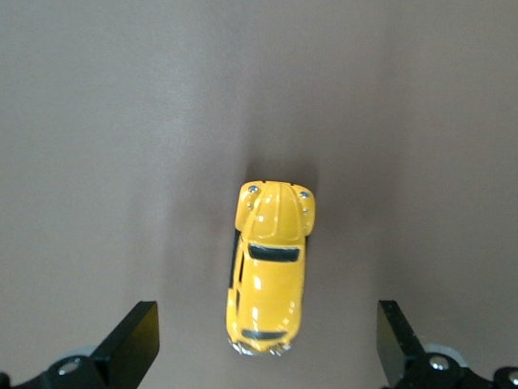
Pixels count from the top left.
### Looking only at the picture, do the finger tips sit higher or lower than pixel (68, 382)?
higher

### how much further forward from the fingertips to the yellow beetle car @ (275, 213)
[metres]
0.056

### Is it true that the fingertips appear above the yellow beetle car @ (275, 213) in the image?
no

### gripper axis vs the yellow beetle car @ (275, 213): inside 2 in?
yes

